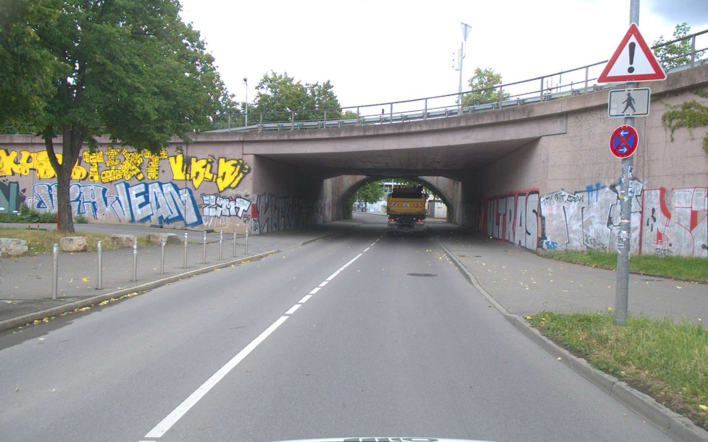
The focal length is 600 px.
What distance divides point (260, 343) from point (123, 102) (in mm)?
15046

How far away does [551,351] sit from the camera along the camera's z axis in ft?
23.6

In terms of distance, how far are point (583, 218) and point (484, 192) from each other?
20.1 metres

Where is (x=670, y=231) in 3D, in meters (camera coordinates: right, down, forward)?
(9.72, 0.43, 18.64)

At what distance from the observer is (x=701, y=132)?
1768 centimetres

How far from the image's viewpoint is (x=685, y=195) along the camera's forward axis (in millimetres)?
18147

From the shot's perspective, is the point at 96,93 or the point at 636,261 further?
the point at 96,93

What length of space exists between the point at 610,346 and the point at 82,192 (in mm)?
36291

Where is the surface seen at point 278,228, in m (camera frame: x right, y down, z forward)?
(-5.54, 0.74, 40.56)

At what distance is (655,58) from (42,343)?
8389 millimetres

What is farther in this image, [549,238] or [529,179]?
[529,179]

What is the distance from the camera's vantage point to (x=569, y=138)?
2247 centimetres

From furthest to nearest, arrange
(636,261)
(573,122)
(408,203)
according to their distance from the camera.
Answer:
1. (408,203)
2. (573,122)
3. (636,261)

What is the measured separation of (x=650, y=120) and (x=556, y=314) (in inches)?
524

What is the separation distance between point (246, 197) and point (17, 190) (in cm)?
1530

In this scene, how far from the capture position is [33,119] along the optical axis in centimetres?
1611

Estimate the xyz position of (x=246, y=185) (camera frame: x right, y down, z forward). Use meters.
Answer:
(-6.48, -1.73, 34.00)

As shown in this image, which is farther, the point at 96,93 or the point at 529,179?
the point at 529,179

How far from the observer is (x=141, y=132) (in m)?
20.7

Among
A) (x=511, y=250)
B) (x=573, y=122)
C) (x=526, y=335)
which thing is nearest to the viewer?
(x=526, y=335)

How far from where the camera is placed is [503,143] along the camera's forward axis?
2629cm

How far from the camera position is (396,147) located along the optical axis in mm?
29356

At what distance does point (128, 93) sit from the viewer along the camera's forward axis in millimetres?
19520
